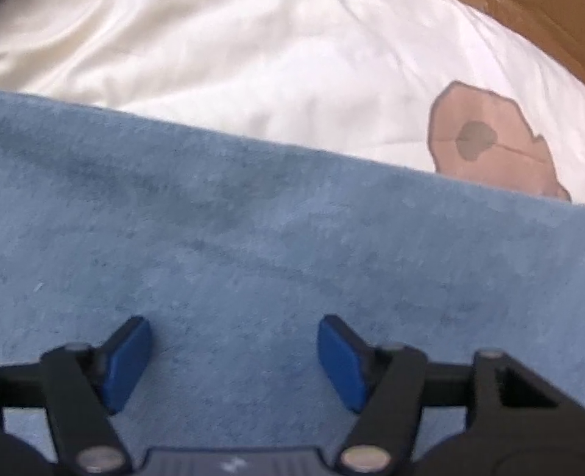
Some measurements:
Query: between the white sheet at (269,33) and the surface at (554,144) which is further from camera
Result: I think the surface at (554,144).
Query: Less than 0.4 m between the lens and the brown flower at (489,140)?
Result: yes
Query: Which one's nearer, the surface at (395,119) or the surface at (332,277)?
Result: I'd say the surface at (332,277).
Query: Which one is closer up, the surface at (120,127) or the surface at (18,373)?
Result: Should be the surface at (18,373).
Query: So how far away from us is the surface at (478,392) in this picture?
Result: Approximately 0.08 m.
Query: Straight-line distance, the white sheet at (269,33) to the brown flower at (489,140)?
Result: ~0.13 m
